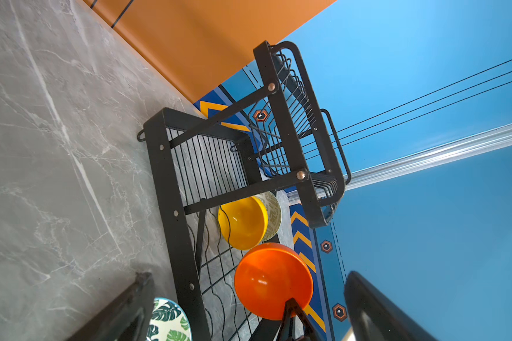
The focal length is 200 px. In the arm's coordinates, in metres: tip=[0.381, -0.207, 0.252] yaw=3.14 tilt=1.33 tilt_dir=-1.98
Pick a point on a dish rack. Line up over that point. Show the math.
Dish rack: pixel (214, 164)
Going straight down, the gripper lands at: (53, 305)
Offset right in the image ≈ 0.176 m
Offset up in the image ≈ 0.280 m
Image right, in the arm's axes = (cos(yaw), sin(yaw)) = (cos(3.14), sin(3.14)) = (-1.000, 0.002)
Image up, in the arm's axes = (-sin(yaw), cos(yaw)) = (-0.002, -1.000)
Move = offset right · image right + offset up · image up = 0.176 · (-1.000, 0.002) + 0.280 · (-0.002, -1.000) = (-0.177, -0.280) m
New position = tip + move = (0.381, -0.207) + (-0.177, -0.280) = (0.204, -0.487) m
Length of the move = √((-0.177)² + (-0.280)²) = 0.331 m
Already lined up (within 0.02 m)? 0.331 ≥ 0.02, so no
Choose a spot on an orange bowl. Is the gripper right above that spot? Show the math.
Orange bowl: pixel (272, 274)
Going straight down, the gripper lands at: (53, 305)
Offset right in the image ≈ 0.203 m
Offset up in the image ≈ 0.043 m
Image right, in the arm's axes = (cos(yaw), sin(yaw)) = (cos(3.14), sin(3.14)) = (-1.000, 0.002)
Image up, in the arm's axes = (-sin(yaw), cos(yaw)) = (-0.002, -1.000)
Move = offset right · image right + offset up · image up = 0.203 · (-1.000, 0.002) + 0.043 · (-0.002, -1.000) = (-0.203, -0.043) m
New position = tip + move = (0.381, -0.207) + (-0.203, -0.043) = (0.178, -0.250) m
Length of the move = √((-0.203)² + (-0.043)²) = 0.208 m
Lined up (within 0.02 m)? 0.208 ≥ 0.02, so no
